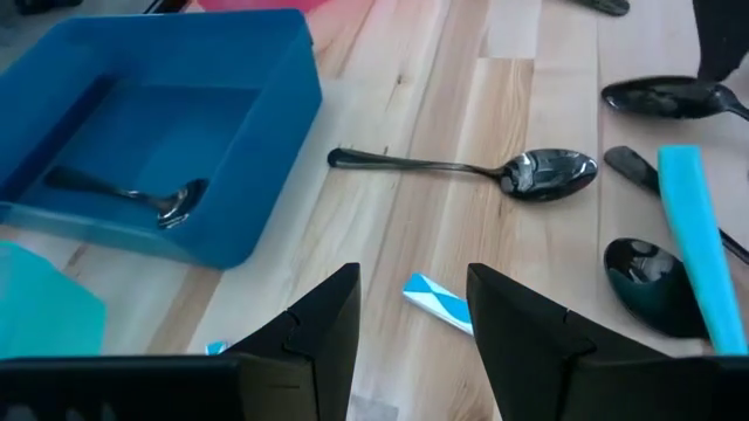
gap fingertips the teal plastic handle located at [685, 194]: 6.8 inches.
